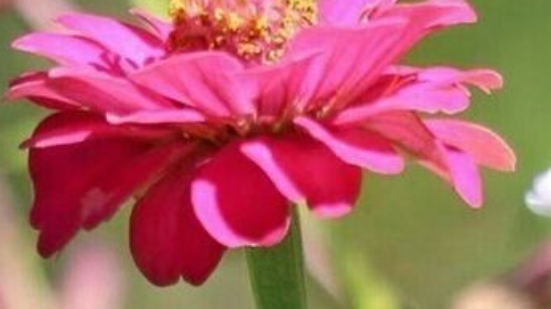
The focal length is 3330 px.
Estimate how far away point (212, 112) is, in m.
0.392
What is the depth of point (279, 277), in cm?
40.0
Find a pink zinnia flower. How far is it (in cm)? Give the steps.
Position in the image: (244, 104)
Edges: (29, 147), (492, 70)
Size in pixels = √((492 - 29)² + (147 - 70)²) = 469 px
Physical size ≈ 5.6 cm
Distance from the camera = focal length × physical size / size in pixels = 3330 × 5.6 / 469 = 39.8 cm
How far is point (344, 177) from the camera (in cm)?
39.1
